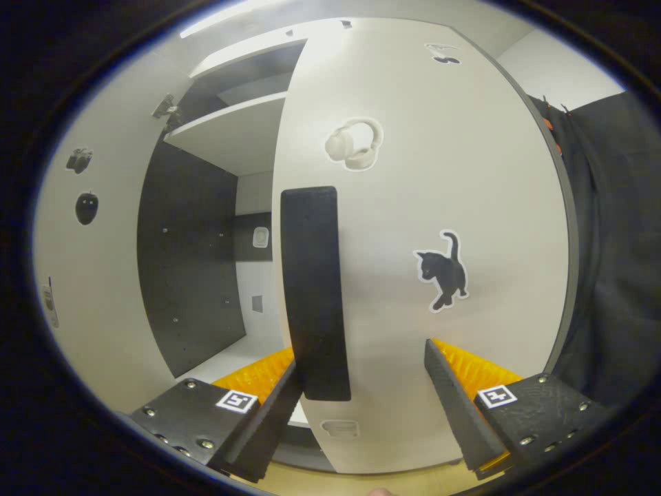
I want to know how far the dark back panel located at [192, 276] is from the camera. -> about 326 mm
Say how far the black handle located at [315, 289] is from the dark back panel located at [192, 276]. -> about 318 mm
the depth at the white shelf located at [233, 131]? -> about 281 mm
